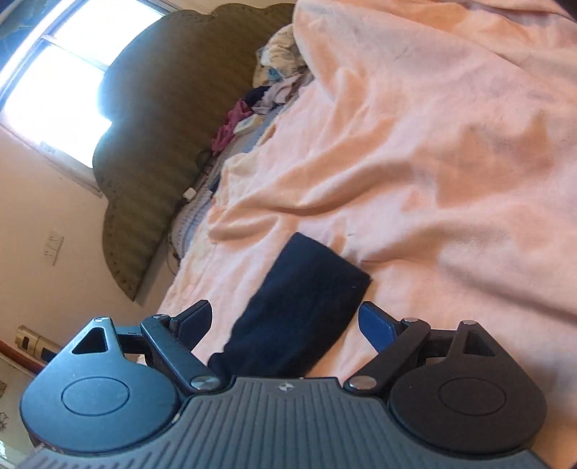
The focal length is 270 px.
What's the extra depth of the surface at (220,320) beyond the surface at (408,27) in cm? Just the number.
11.0
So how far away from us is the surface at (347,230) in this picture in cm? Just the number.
17.5
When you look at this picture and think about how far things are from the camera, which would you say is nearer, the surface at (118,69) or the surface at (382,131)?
surface at (382,131)
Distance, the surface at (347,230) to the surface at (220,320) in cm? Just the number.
16.9
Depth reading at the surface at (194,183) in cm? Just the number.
120.4
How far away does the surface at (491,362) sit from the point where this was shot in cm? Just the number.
5.3
